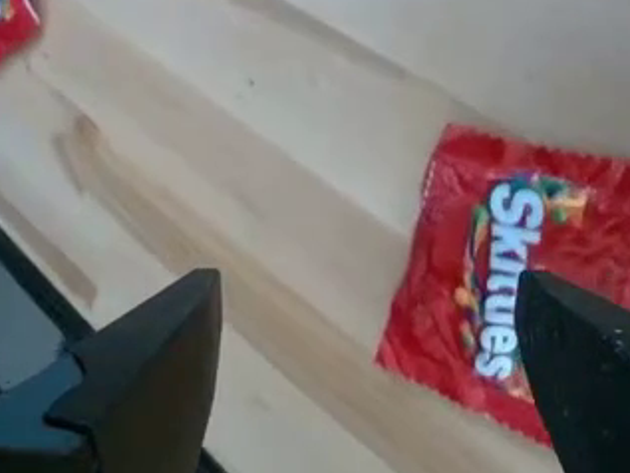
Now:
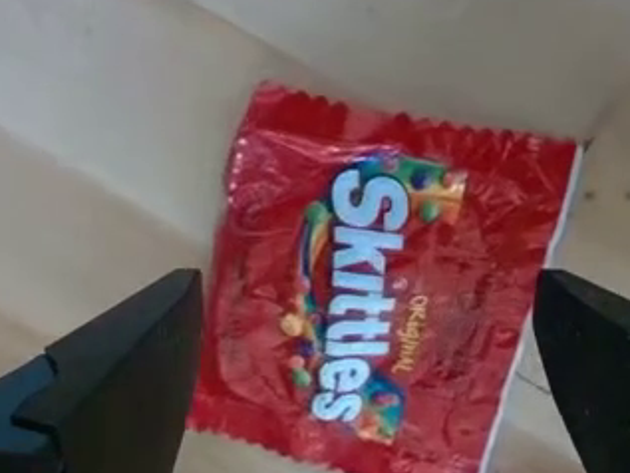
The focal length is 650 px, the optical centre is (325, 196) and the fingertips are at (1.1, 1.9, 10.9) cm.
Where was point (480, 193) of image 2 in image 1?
[598, 204]
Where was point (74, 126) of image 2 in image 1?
[330, 153]
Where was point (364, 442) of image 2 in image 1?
[515, 398]
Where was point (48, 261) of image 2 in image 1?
[309, 244]
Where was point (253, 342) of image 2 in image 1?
[435, 308]
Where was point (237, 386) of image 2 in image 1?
[424, 343]
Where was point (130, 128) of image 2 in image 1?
[364, 154]
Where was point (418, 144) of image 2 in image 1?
[553, 167]
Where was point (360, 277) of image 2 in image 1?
[509, 262]
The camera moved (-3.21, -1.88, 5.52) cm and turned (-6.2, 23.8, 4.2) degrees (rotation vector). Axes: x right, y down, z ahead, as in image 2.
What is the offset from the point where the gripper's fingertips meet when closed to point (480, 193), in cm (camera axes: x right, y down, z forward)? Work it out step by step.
Match in image 1: (598, 204)
Lens distortion: small
With the camera's turn undone = (598, 204) rotated by (6.2, -23.8, -4.2) degrees = (311, 126)
Disparity in x = 311 - 480 = -169 px
Pixels from centre = 311 - 325 = -14 px
Depth = (focal length · move right - pixels from centre · move ahead) / disparity = (650 · (-3.21) - (-14) · 5.52) / (-169) = (-2086.5 - (-77.28)) / (-169) = -2009.22 / (-169) = 11.9 cm
Right of the camera = (x - centre x) · depth / focal length = (480 - 325) · 11.9 / 650 = 2.8 cm
Down from the camera = (y - centre y) · depth / focal length = (193 - 196) · 11.9 / 650 = -0.1 cm
Offset = (right, down, depth) - fingertips = (2.8, -0.1, 11.9) - (1.1, 1.9, 10.9) = (1.7, -2.0, 1.0) cm
Is that point where the fingertips would close? no
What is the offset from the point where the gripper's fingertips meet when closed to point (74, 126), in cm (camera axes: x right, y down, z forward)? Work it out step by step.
Match in image 1: (330, 153)
Lens distortion: small
With the camera's turn undone = (330, 153) rotated by (6.2, -23.8, -4.2) degrees = (36, 84)
Disparity in y = 84 - 126 = -42 px
Pixels from centre = 84 - 196 = -112 px
Depth = (focal length · move down - pixels from centre · move ahead) / disparity = (650 · (-1.88) - (-112) · 5.52) / (-42) = (-1222 - (-618.24)) / (-42) = -603.76 / (-42) = 14.4 cm
Right of the camera = (x - centre x) · depth / focal length = (74 - 325) · 14.4 / 650 = -5.6 cm
Down from the camera = (y - centre y) · depth / focal length = (126 - 196) · 14.4 / 650 = -1.6 cm
Offset = (right, down, depth) - fingertips = (-5.6, -1.6, 14.4) - (1.1, 1.9, 10.9) = (-6.7, -3.5, 3.5) cm
Is that point where the fingertips would close? no
